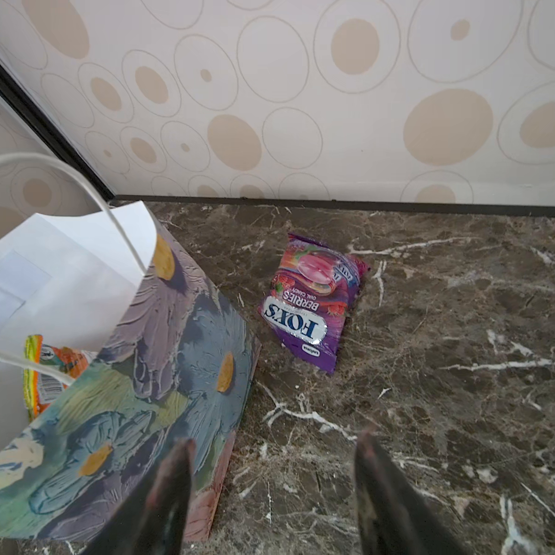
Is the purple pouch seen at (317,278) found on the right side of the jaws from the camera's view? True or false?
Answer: true
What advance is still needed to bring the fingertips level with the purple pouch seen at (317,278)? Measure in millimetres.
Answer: 307mm
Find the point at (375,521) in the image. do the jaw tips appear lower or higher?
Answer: higher
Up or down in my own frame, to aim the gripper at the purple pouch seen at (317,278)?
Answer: down
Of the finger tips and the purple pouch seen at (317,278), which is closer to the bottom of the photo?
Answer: the finger tips
